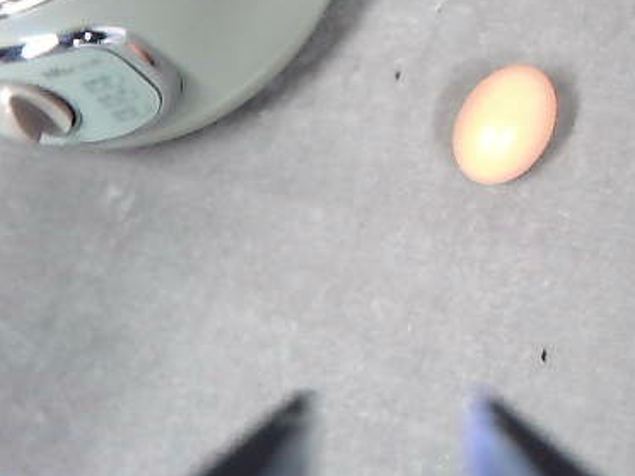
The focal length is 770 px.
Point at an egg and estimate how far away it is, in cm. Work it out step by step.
Pixel: (504, 127)
Endpoints: (476, 181), (534, 67)
Span in pixels = sqrt((534 - 476)**2 + (181 - 67)**2) = 128 px
Physical span ~ 5.9 cm
Depth = focal length * physical span / span in pixels = 770 * 5.9 / 128 = 35.5 cm
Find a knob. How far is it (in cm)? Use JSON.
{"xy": [29, 113], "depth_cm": 33.8}
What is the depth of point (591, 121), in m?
0.379
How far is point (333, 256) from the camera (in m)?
0.388
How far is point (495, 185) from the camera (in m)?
0.380
